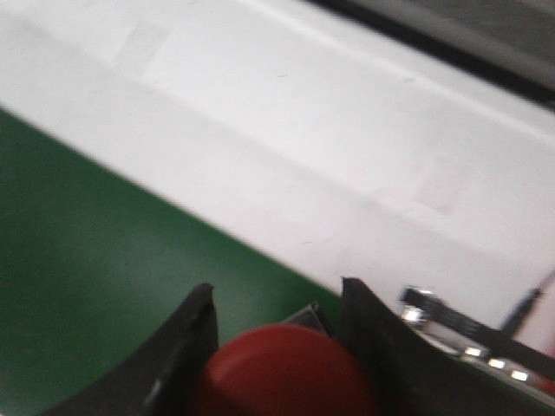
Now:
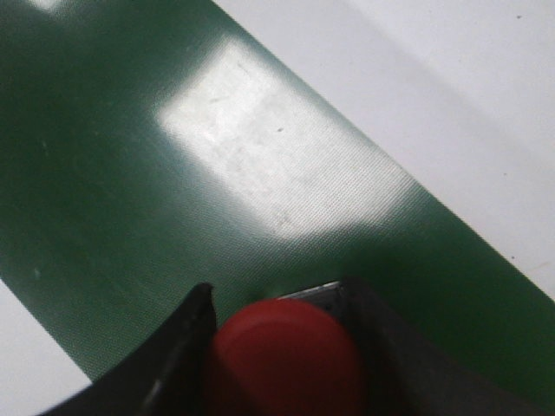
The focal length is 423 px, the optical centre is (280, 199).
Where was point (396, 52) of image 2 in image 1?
[188, 129]
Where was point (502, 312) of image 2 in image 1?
[246, 282]
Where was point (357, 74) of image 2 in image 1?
[165, 151]
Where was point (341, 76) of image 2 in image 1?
[154, 155]
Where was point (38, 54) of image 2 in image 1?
out of view
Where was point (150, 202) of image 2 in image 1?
[13, 283]
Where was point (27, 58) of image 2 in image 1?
out of view
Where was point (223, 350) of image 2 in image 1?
on the gripper
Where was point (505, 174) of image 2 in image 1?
[279, 190]
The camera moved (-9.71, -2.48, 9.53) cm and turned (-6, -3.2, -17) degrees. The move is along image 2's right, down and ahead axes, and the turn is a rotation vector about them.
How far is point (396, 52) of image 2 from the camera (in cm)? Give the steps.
Same point in image 1: (188, 129)
Lens distortion: small
With the camera's turn undone = (188, 129) rotated by (6, 3.2, 17) degrees = (241, 63)
Disparity in x = 241 - 396 = -155 px
Pixels from centre = 241 - 280 = -39 px
Depth = (focal length × move right - pixels from centre × move ahead) / disparity = (423 × (-9.71) - (-39) × 9.53) / (-155) = (-4107.33 - (-371.67)) / (-155) = -3735.66 / (-155) = 24.1 cm
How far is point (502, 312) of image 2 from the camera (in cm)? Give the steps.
Same point in image 1: (246, 282)
Lens distortion: small
With the camera's turn undone = (246, 282) rotated by (6, 3.2, 17) degrees = (254, 227)
Disparity in x = 254 - 502 = -248 px
Pixels from centre = 254 - 280 = -26 px
Depth = (focal length × move right - pixels from centre × move ahead) / disparity = (423 × (-9.71) - (-26) × 9.53) / (-248) = (-4107.33 - (-247.78)) / (-248) = -3859.55 / (-248) = 15.6 cm
